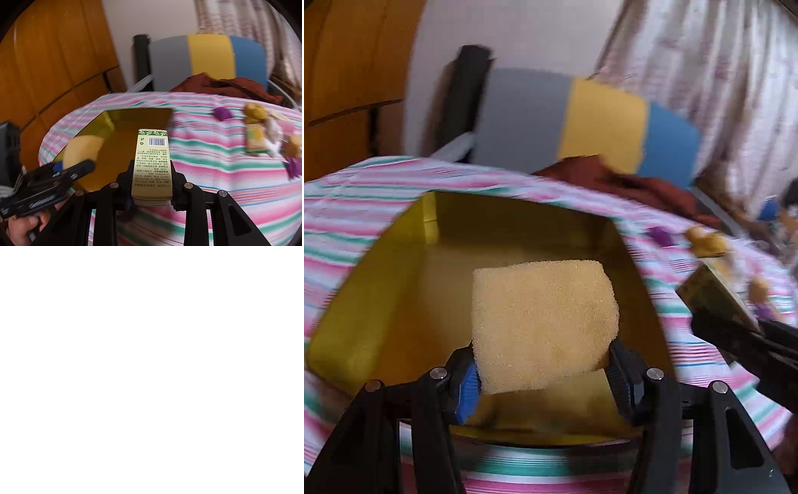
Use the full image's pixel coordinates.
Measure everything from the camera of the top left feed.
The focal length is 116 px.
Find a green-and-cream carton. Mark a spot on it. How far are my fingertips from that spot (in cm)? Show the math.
Where the fingertips would meet: pixel (151, 164), depth ≈ 12.9 cm
Green-and-cream carton: pixel (152, 166), depth ≈ 9.0 cm
Ahead = object depth − fingertip depth = 9.0 − 12.9 = -3.9 cm
Right of the fingertips ≈ 0.0 cm
Down from the fingertips ≈ -0.9 cm
Distance = √(ahead² + right² + down²) = √((-3.9)² + 0.0² + (-0.9)²) = 4.0 cm
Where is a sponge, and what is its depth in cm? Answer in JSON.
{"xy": [81, 151], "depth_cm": 16.2}
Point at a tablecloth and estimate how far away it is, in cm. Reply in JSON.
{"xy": [208, 166], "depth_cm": 19.2}
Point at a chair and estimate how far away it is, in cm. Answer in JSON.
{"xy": [208, 57], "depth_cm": 71.1}
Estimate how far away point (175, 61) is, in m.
0.84
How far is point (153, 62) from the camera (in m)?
0.93
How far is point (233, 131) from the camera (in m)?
0.24
